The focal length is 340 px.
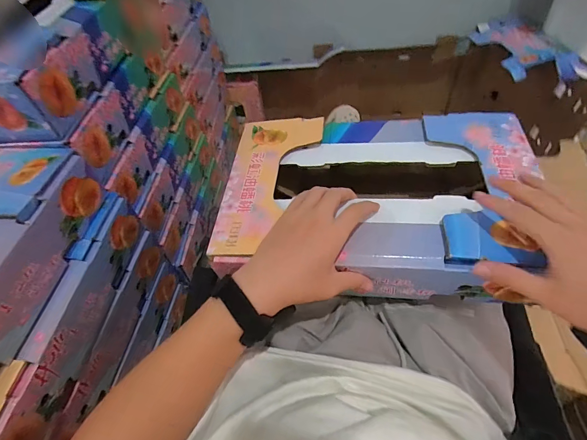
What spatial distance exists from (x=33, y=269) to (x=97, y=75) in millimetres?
362

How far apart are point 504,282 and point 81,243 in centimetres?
55.5

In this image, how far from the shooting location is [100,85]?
0.61 m

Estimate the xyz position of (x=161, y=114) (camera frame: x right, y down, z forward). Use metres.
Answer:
(-0.314, -0.251, 0.809)

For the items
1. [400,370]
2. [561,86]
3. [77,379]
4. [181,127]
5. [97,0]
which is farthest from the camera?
[561,86]

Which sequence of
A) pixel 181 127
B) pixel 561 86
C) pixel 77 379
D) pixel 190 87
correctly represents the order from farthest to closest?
1. pixel 561 86
2. pixel 190 87
3. pixel 181 127
4. pixel 77 379

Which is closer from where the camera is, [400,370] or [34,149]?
[400,370]

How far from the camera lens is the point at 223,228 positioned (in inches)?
17.06

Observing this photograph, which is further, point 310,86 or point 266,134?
point 310,86

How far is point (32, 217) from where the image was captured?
1.413 feet

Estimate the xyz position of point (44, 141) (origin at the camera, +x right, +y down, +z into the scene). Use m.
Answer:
(-0.388, -0.123, 0.530)

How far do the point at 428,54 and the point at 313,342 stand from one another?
1598mm

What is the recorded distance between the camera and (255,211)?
1.431ft

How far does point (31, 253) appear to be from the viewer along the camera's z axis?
1.388 feet

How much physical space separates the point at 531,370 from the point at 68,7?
3.089 feet

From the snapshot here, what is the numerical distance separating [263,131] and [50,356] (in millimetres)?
421

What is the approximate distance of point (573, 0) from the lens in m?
1.19

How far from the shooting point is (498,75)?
4.879ft

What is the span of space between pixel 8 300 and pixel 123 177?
307mm

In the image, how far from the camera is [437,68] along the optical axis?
160.3 centimetres

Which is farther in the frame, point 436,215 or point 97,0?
point 97,0

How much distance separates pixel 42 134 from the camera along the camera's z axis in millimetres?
516

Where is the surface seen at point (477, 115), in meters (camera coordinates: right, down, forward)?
(0.274, -0.154, 0.504)
